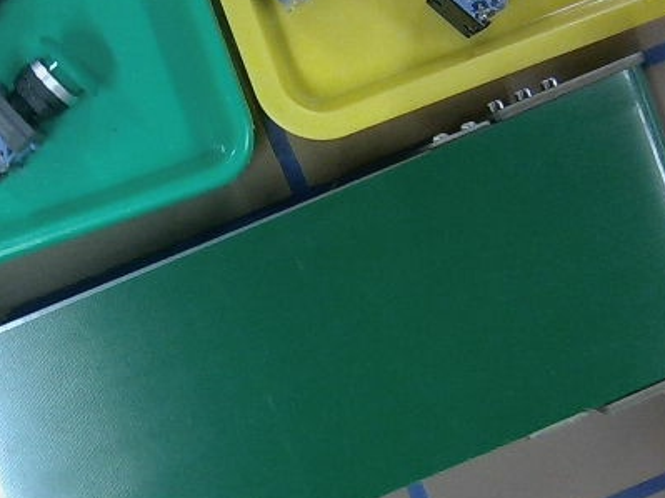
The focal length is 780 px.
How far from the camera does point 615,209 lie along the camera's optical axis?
389 millimetres

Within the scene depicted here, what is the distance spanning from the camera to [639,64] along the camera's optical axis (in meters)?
0.387

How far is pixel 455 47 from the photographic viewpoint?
0.442m

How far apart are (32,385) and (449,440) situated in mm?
203

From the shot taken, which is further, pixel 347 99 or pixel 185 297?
pixel 347 99

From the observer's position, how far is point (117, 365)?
0.362 metres

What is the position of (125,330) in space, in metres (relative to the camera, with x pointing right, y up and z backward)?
(-0.098, -0.039, -0.361)

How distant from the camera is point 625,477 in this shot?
1.533ft

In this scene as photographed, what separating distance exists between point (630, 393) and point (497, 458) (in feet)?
0.321

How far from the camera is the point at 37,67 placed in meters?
0.387

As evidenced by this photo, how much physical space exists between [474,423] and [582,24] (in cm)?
21.7

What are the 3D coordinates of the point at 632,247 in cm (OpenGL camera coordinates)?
(14.7, 0.0, -39.1)

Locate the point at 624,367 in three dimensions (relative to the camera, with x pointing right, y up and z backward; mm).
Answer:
(145, -59, -391)

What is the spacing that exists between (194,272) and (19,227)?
0.370 feet

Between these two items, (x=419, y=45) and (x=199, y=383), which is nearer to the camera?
(x=199, y=383)

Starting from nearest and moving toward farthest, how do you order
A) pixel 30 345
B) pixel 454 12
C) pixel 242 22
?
pixel 30 345
pixel 242 22
pixel 454 12

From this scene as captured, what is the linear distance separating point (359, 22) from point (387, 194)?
0.116 meters

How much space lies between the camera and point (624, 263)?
0.390m

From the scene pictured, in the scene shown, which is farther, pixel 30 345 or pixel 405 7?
pixel 405 7

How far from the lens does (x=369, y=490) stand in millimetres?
377

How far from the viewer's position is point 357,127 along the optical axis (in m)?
0.410

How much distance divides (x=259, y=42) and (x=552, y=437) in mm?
280

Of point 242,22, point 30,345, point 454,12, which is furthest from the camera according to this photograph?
point 454,12
